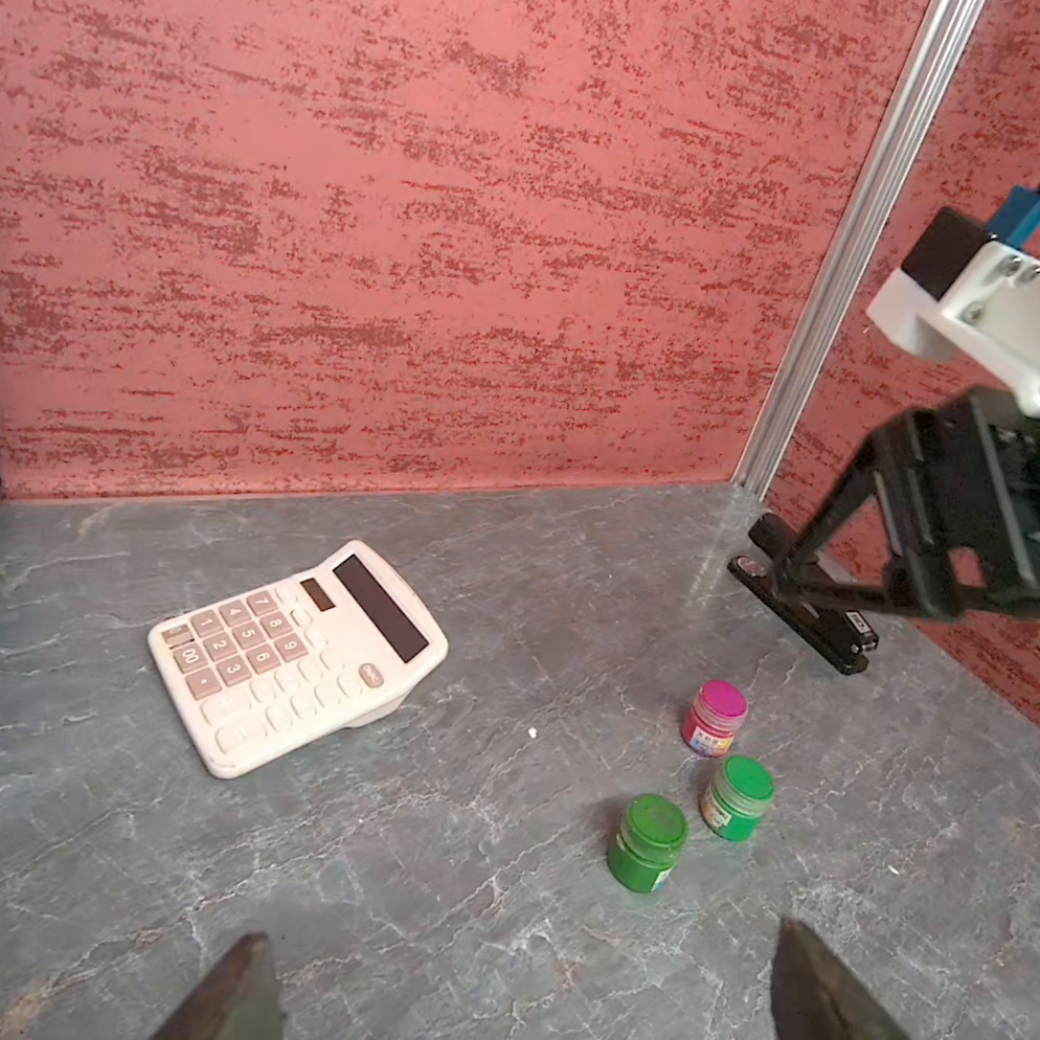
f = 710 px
1. When a scanner sweeps this picture from top to bottom, does it reach the white calculator earlier than the small green jar at (646, 848)?
yes
2. With a gradient filter shading the upper part of the frame, which of the white calculator or the small green jar at (646, 848) receives heavier shading?
the white calculator
3. Tallying items from right to left across the image, does the pink plastic paint jar at (715, 717) get tallied before the white calculator?
yes
4. From the camera's viewpoint, on which side of the small green jar at (646, 848) is the white calculator located: left or right?
left
